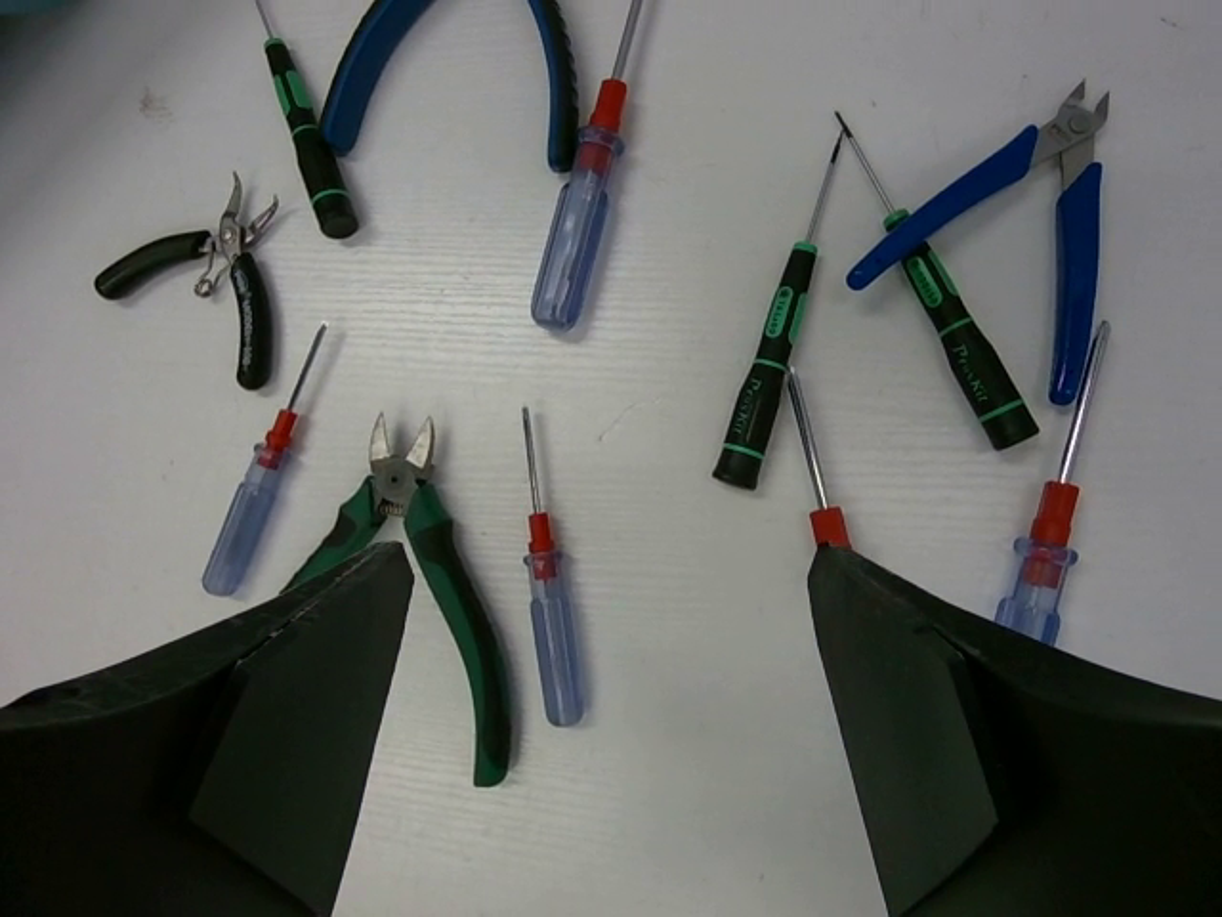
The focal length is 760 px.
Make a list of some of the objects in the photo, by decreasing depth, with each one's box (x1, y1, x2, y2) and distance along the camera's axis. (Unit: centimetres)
black pliers: [95, 172, 279, 390]; 33.2 cm
blue pliers: [321, 0, 579, 172]; 32.7 cm
blue transparent screwdriver: [202, 323, 328, 596]; 32.2 cm
green black screwdriver: [256, 0, 359, 239]; 31.6 cm
green pliers: [286, 415, 512, 787]; 30.5 cm
blue transparent screwdriver: [531, 0, 643, 331]; 29.7 cm
blue transparent screwdriver: [521, 407, 584, 726]; 29.3 cm
green black screwdriver: [712, 134, 844, 489]; 28.0 cm
blue pliers: [848, 80, 1109, 405]; 27.3 cm
green black screwdriver: [834, 111, 1039, 451]; 26.8 cm
blue transparent screwdriver: [995, 321, 1111, 646]; 26.3 cm

